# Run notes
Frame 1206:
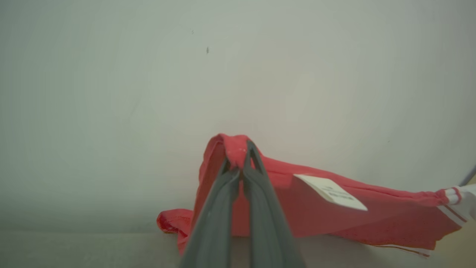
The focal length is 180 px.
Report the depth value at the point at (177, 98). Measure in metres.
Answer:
0.287 m
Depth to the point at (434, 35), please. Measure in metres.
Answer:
0.408 m
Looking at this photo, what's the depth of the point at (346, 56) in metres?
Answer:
0.351 m
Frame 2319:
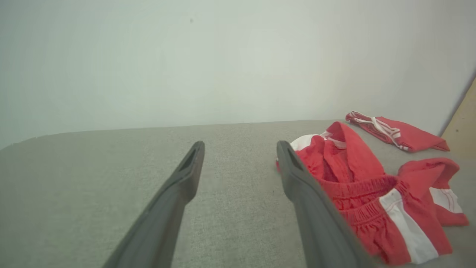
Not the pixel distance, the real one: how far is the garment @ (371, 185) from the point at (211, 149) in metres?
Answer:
0.247 m
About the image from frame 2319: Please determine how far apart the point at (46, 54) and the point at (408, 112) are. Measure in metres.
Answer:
1.417 m
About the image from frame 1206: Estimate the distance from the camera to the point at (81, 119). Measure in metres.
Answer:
0.258 m
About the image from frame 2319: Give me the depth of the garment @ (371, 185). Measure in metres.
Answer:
0.198 m
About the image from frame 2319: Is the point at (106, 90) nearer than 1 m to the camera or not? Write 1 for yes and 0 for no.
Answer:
1
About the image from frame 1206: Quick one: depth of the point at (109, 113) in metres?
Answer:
0.267 m
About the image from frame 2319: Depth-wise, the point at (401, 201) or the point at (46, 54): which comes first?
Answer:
the point at (401, 201)
